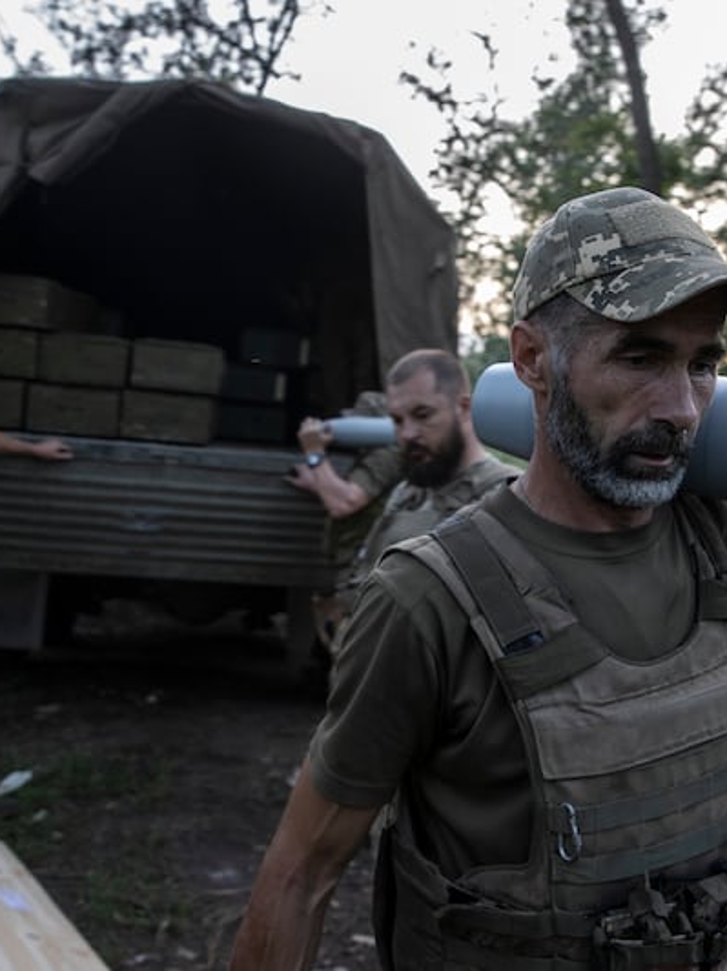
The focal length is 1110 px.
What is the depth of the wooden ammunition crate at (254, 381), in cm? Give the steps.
Edges: (222, 380), (287, 387)
Physical size ≈ 37.2 cm
Apparent size = sqrt((287 - 222)^2 + (387 - 380)^2) = 65 px
Depth = focal length * physical size / apparent size = 1110 * 37.2 / 65 = 635.3 cm
